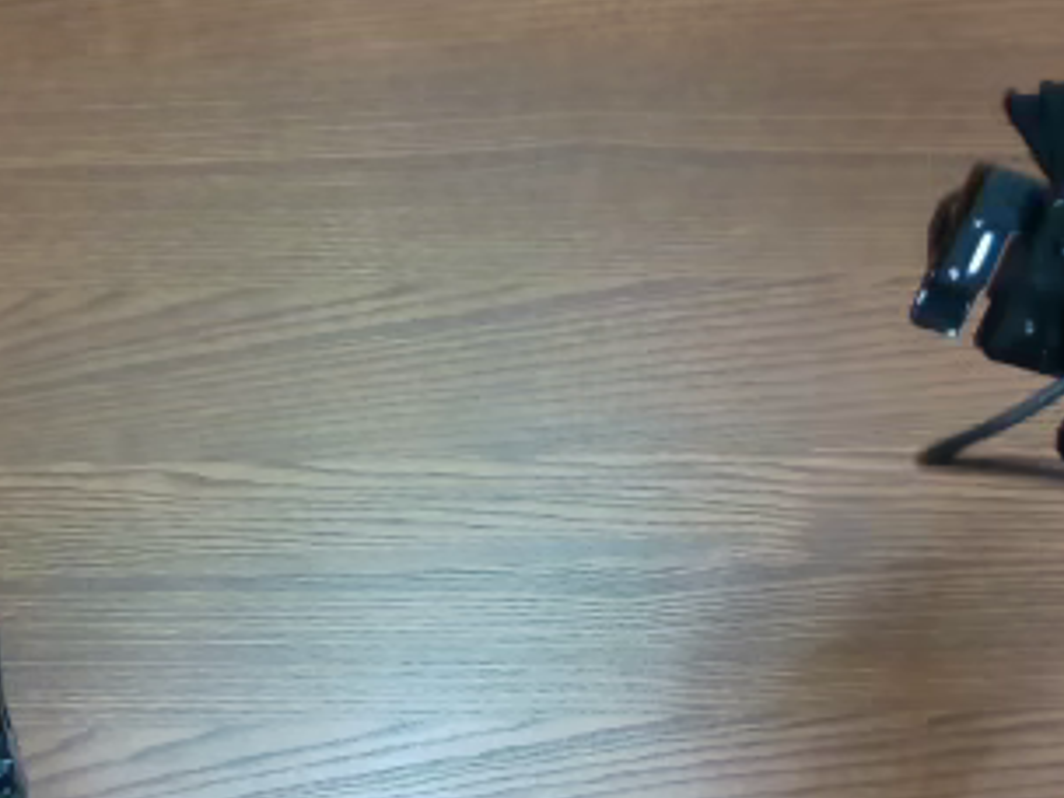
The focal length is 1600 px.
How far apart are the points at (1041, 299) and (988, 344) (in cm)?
2.5
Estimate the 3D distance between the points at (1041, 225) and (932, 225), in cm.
9.1
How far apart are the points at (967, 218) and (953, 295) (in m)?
0.033
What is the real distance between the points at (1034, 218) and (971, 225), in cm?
2.4
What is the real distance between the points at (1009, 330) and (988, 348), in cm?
1.0
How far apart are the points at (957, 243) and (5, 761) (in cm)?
45.1
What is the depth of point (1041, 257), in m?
0.598
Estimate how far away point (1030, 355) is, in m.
0.614
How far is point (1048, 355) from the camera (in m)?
0.614
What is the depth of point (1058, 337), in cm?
61.1
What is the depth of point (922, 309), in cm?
63.5
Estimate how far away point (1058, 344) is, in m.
0.612
